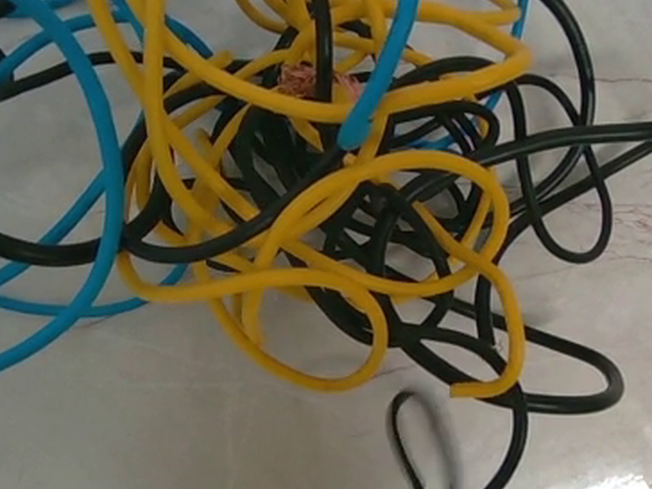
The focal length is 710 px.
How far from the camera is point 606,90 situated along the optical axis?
0.454 feet

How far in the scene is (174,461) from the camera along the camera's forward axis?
0.127 m

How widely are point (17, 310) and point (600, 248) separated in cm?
10.8

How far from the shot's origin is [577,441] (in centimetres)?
13.3

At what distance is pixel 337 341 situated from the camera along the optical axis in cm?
13.0

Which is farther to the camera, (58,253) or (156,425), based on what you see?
(156,425)

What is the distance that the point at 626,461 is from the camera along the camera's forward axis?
0.439 feet

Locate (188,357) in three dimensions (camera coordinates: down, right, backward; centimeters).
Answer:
(2.0, -2.4, -12.8)

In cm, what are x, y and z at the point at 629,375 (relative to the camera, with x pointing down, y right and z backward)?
(2.6, 6.1, -13.5)

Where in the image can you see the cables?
[317,169]

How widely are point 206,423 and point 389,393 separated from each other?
0.111 feet

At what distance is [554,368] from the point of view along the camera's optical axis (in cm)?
13.4

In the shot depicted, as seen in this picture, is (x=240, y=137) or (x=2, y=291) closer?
(x=240, y=137)

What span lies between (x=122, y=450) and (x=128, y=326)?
22mm

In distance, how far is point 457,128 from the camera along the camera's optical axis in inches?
4.55

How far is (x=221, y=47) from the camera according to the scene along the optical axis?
132 millimetres

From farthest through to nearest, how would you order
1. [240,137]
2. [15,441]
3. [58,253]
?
1. [15,441]
2. [240,137]
3. [58,253]

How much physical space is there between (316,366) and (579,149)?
6.4cm
